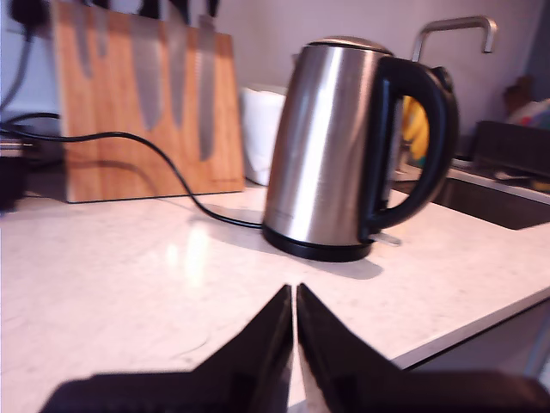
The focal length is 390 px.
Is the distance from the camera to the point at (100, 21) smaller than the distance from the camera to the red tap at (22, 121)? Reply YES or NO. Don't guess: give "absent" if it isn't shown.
absent
